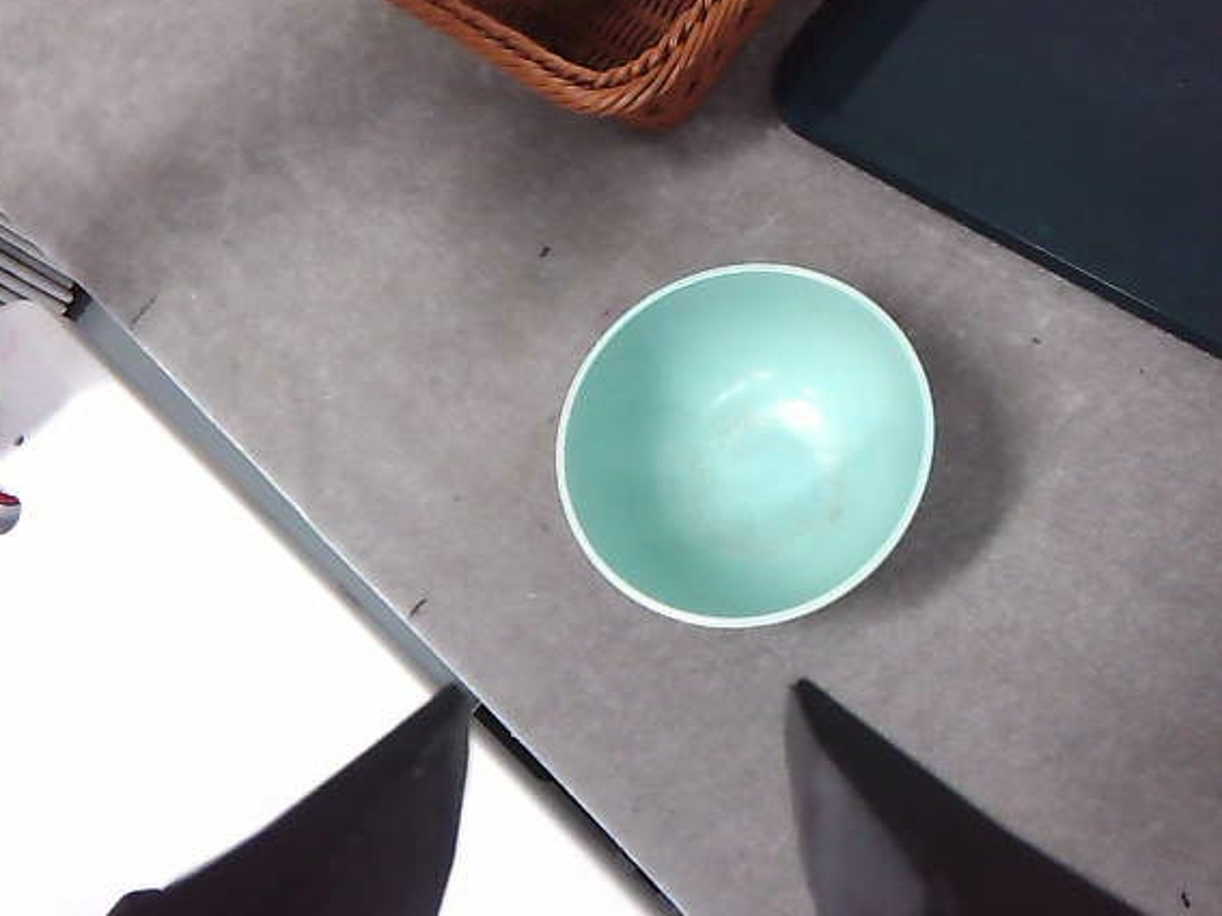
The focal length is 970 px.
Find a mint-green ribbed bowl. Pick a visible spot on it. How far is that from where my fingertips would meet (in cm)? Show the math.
Where the fingertips would meet: at (630, 715), depth ~ 12.3 cm
Mint-green ribbed bowl: at (746, 445), depth ~ 36.1 cm
Ahead = object depth - fingertip depth = 36.1 - 12.3 = 23.8 cm
Right of the fingertips ~ 4.5 cm
Down from the fingertips ~ -4.3 cm
Distance = sqrt(ahead**2 + right**2 + down**2) = sqrt(23.8**2 + 4.5**2 + (-4.3)**2) = 24.6 cm
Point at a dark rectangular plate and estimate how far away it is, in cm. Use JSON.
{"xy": [1080, 143], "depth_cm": 35.2}
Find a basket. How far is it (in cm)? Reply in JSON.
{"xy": [606, 33], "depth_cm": 43.4}
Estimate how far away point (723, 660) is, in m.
0.346
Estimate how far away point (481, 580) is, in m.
0.383
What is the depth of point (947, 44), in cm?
38.2
